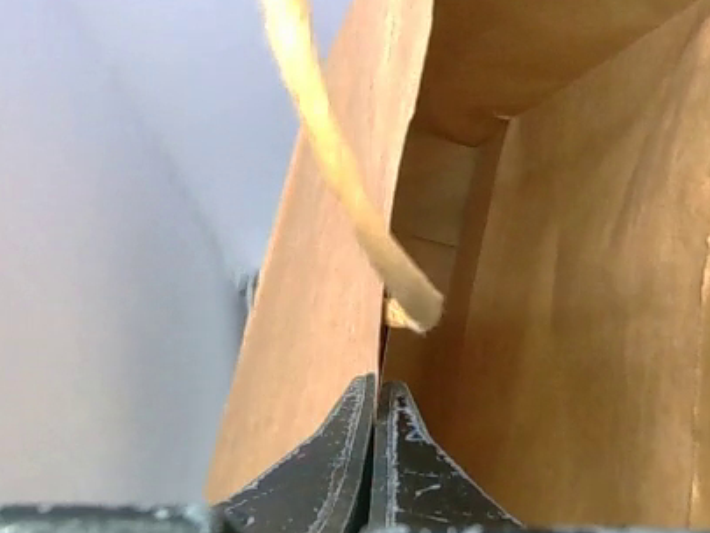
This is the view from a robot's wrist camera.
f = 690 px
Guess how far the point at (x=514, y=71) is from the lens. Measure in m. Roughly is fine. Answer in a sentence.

From where the picture was taken, the point at (x=514, y=71) is about 0.34 m away.

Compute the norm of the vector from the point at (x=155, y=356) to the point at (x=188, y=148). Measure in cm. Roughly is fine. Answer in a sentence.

The distance of the point at (x=155, y=356) from the point at (x=188, y=148) is about 20 cm.

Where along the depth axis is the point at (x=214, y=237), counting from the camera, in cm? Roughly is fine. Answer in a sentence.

In this image, the depth of the point at (x=214, y=237) is roughly 71 cm.

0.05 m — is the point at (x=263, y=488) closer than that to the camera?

Nope

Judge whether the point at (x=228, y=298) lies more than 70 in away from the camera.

Nope

